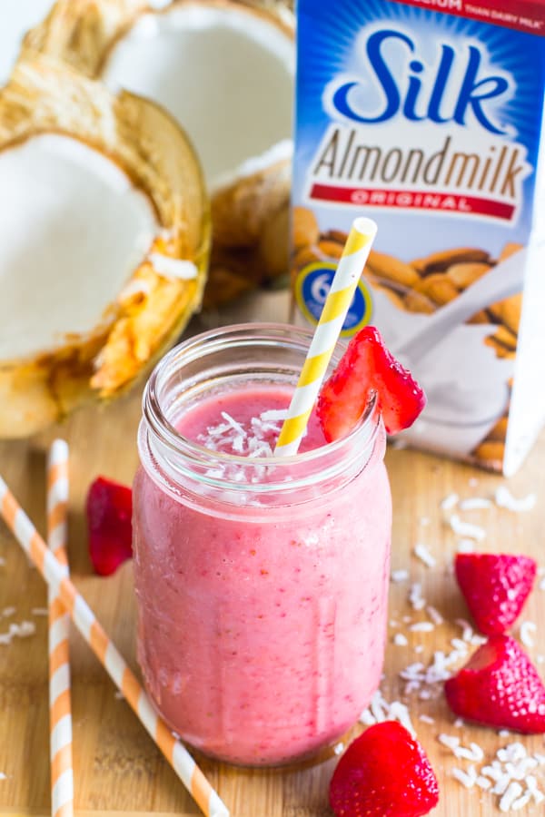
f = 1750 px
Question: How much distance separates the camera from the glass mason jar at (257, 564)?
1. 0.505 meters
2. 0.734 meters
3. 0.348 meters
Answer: 1. 0.505 meters

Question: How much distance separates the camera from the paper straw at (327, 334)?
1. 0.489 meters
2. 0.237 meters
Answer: 1. 0.489 meters

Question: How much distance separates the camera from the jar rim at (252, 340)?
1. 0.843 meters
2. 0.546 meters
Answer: 2. 0.546 meters

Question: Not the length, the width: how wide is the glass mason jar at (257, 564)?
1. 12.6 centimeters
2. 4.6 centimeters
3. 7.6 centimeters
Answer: 3. 7.6 centimeters

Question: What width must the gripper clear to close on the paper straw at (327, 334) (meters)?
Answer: 0.006 meters

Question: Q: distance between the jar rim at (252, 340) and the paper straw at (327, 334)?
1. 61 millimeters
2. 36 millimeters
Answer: 1. 61 millimeters

